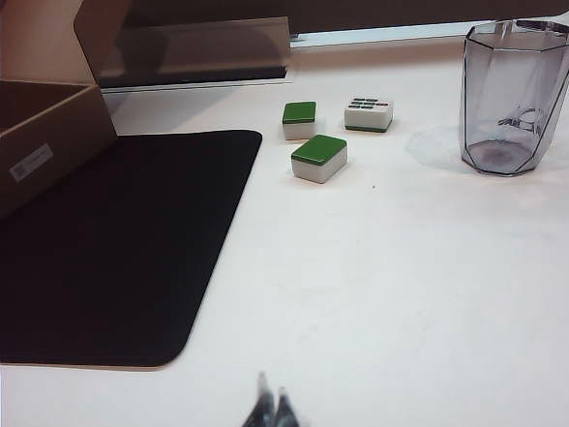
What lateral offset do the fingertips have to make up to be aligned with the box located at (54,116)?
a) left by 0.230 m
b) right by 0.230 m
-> a
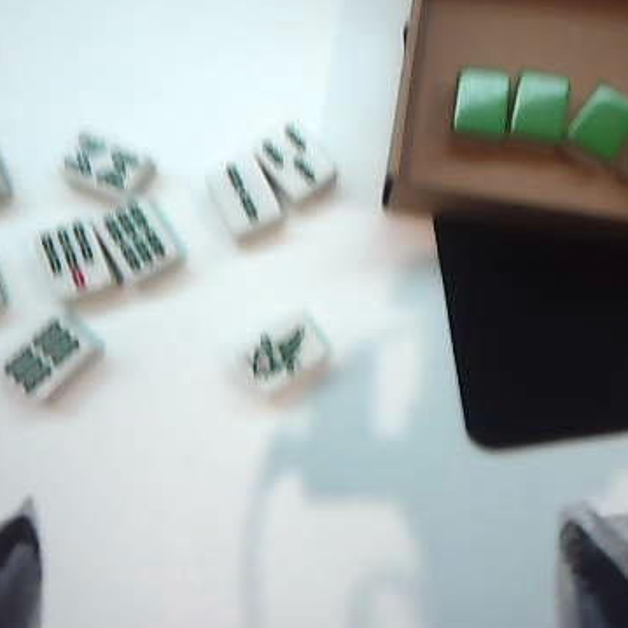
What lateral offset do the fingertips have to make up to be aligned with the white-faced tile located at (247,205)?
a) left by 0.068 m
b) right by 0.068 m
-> a
